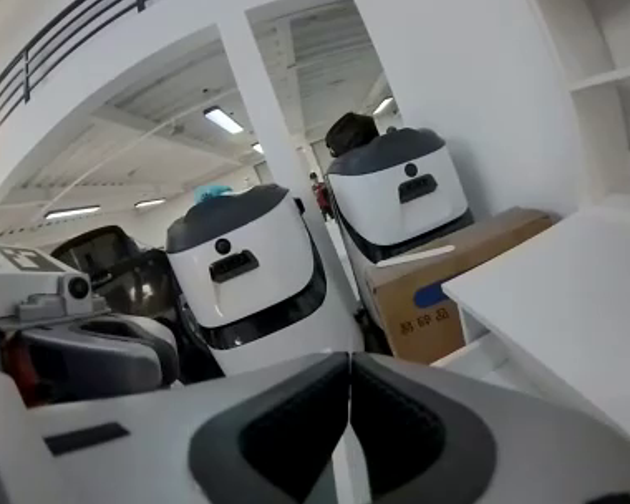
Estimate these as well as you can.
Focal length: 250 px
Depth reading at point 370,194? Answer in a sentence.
Its depth is about 913 millimeters.
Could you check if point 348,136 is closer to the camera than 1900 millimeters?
yes
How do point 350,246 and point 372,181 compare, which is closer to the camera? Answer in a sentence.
Point 372,181 sits closer.
